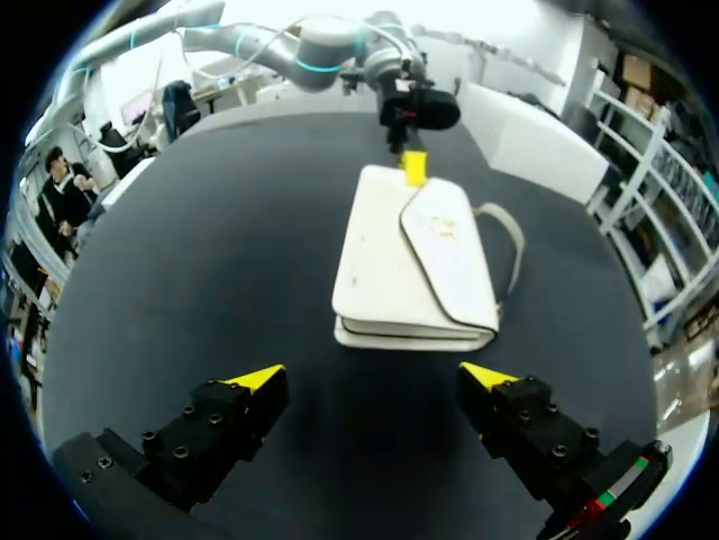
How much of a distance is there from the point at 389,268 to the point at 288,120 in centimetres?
60.2

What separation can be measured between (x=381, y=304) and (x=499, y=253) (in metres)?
0.203

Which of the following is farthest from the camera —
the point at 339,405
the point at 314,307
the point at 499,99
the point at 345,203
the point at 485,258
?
the point at 499,99

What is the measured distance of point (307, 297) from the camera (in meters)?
0.228

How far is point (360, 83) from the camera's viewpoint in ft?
4.241

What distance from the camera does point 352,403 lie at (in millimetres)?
176

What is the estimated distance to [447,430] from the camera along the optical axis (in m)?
0.165

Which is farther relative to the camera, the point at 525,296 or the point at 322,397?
the point at 525,296

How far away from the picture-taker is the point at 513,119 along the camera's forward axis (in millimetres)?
320

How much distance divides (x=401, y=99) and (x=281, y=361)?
328mm

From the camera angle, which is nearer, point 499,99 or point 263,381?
point 263,381

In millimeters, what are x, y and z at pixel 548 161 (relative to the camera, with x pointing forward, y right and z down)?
(362, 383, -255)

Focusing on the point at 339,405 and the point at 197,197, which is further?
the point at 197,197

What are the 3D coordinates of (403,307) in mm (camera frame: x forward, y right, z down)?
(164, 23, 19)

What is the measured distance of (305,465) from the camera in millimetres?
142

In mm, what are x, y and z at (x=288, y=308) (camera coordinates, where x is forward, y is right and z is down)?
(220, -80, 28)

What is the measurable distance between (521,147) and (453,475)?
0.542 meters

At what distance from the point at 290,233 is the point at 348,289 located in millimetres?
149

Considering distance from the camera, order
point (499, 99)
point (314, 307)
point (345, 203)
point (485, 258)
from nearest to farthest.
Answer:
point (314, 307) → point (485, 258) → point (345, 203) → point (499, 99)

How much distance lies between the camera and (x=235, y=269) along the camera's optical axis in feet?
0.791

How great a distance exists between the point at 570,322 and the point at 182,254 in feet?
1.713

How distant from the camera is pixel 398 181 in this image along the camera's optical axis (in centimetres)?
25.2

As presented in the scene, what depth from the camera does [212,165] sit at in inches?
15.16
